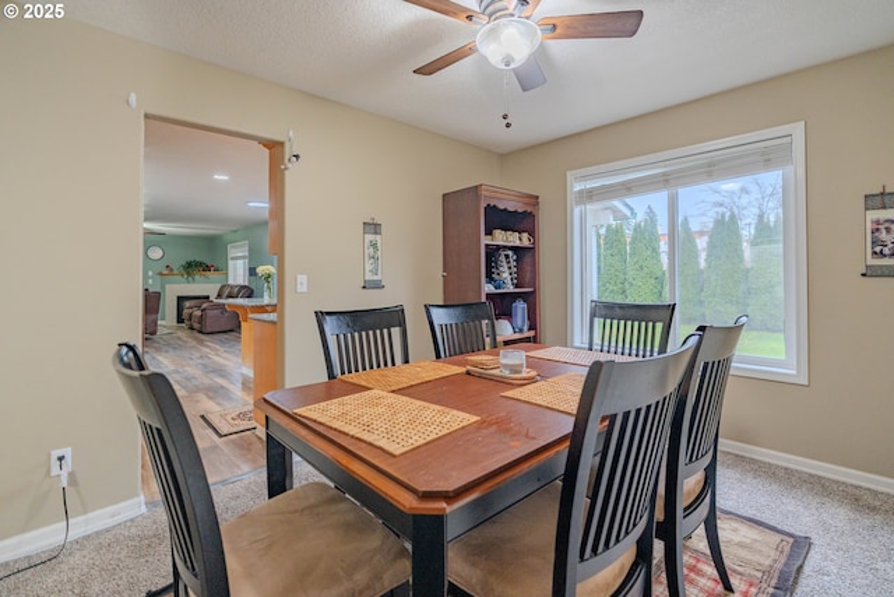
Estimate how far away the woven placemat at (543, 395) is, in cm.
136.7
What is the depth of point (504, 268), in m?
3.671
